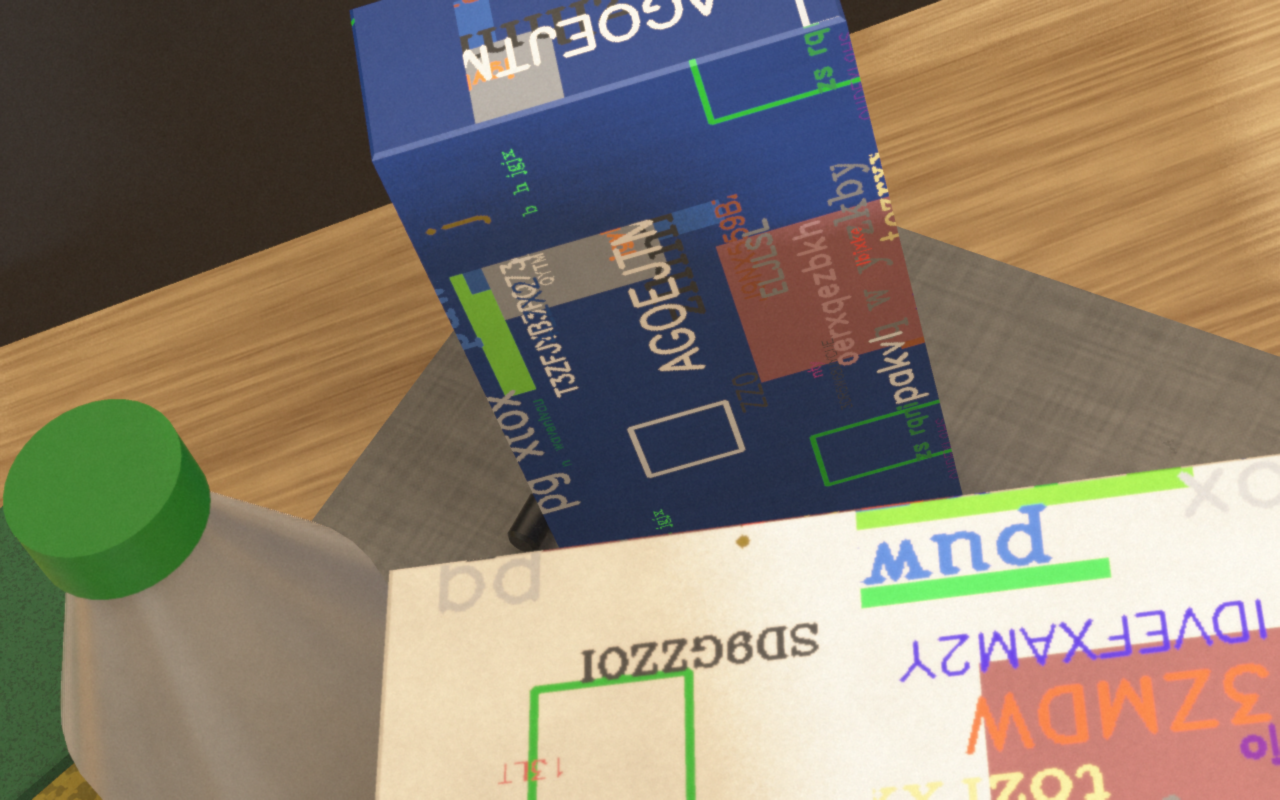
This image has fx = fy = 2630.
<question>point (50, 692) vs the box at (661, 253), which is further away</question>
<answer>point (50, 692)</answer>
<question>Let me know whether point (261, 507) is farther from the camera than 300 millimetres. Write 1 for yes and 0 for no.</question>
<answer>1</answer>
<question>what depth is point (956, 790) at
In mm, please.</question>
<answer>about 307 millimetres</answer>
